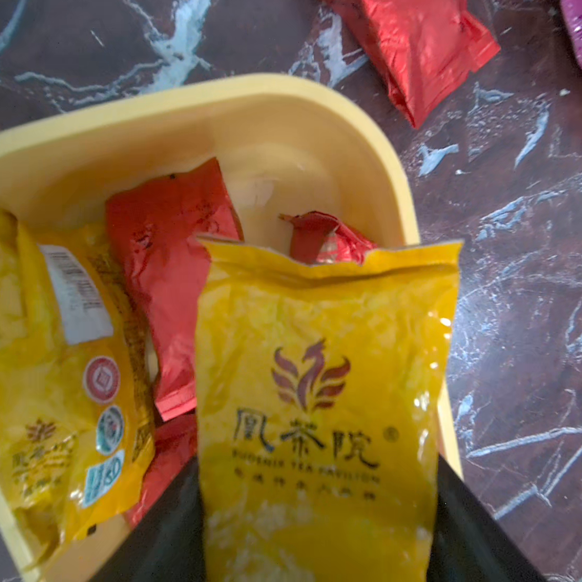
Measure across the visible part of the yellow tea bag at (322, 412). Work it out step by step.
Actual size ≈ 4.7 cm
Edge pixels: (197, 411), (433, 413)
Size in the image = sqrt((433 - 197)^2 + (413 - 411)^2) = 236 px
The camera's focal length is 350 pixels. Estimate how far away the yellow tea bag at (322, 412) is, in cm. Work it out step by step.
Distance from the camera = focal length * actual size / size in the image = 350 * 4.7 / 236 = 7.0 cm
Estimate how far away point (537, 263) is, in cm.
21.4
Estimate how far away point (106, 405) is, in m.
0.123
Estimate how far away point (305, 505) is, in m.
0.070
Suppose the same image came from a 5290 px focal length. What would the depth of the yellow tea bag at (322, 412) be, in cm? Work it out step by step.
Distance from the camera = focal length * actual size / size in the image = 5290 * 4.7 / 236 = 105.4 cm
